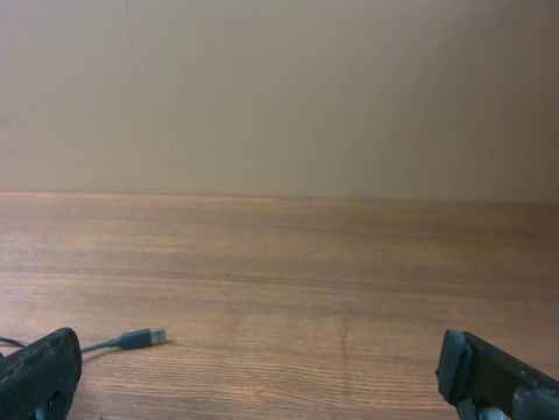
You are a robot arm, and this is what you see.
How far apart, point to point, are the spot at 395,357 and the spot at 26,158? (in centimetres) The distance is about 63.4 cm.
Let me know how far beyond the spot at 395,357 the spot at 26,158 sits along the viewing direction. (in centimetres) Around 28.2 cm, I think.
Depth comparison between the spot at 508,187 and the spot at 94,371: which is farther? The spot at 508,187, I'd say.
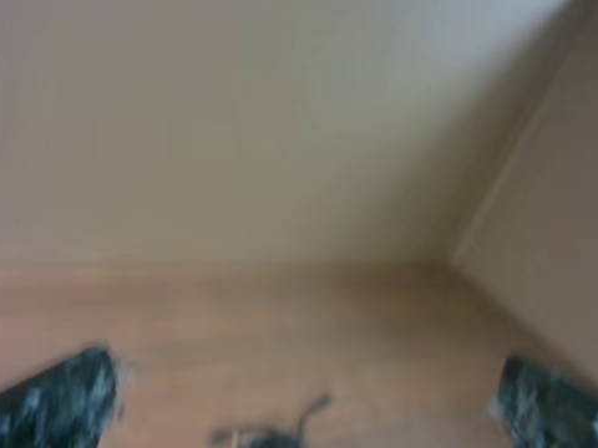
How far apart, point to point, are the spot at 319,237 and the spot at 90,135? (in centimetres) The distance is about 47.6 cm.
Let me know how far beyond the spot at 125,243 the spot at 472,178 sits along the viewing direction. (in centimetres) Around 32.8 cm, I think.
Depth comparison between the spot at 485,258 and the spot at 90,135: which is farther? The spot at 485,258, I'd say.
